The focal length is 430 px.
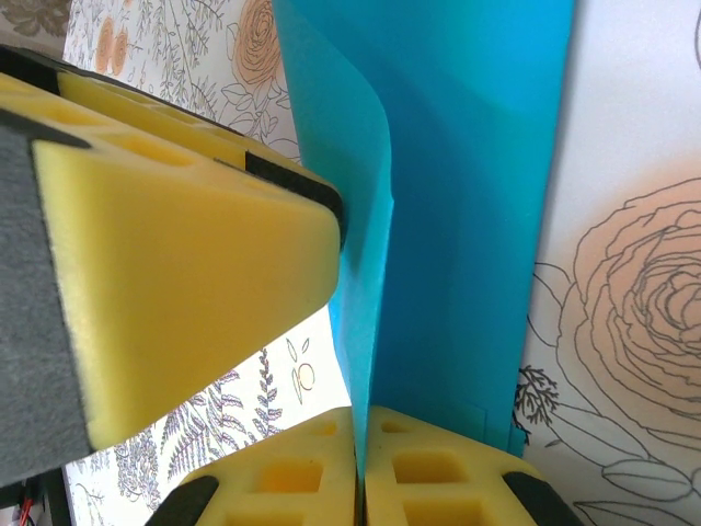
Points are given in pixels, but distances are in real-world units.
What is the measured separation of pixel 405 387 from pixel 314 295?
39 millimetres

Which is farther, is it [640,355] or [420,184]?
[420,184]

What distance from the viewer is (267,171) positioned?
85mm

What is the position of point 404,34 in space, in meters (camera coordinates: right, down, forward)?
(0.012, -0.052, 0.097)

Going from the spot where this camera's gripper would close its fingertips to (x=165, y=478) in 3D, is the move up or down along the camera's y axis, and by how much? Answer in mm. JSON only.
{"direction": "down", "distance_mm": 58}

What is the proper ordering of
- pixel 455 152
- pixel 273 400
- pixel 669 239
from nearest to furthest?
pixel 669 239 → pixel 455 152 → pixel 273 400

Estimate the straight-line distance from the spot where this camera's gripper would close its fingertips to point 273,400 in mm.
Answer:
46

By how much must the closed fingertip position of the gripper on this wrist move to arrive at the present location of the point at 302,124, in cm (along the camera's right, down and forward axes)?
(-1.4, -7.0, 1.2)

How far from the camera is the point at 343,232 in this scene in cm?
9.0

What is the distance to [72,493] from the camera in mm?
288

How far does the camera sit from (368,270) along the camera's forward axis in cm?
8.0

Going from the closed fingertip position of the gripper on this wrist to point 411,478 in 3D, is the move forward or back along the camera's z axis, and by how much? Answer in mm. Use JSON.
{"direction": "back", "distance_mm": 22}

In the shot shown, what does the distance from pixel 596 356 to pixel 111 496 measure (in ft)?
0.866

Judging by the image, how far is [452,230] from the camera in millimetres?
87

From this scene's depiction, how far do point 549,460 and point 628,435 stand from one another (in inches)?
0.55

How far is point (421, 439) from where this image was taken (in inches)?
2.88

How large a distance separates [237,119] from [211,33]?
0.050m

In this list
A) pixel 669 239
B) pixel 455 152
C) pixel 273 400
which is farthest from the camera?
pixel 273 400

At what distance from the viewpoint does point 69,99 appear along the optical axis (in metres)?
0.082

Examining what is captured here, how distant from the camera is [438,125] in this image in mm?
90

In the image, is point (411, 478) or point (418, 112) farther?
point (418, 112)

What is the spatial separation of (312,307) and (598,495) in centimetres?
5.5

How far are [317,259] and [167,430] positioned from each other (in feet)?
0.521

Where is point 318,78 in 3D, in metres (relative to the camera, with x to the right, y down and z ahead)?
(-0.009, -0.044, 0.102)

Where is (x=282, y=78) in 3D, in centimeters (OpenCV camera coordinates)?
(-2.3, -5.9, 13.7)

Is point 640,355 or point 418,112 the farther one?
point 418,112

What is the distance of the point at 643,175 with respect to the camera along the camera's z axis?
0.065 meters
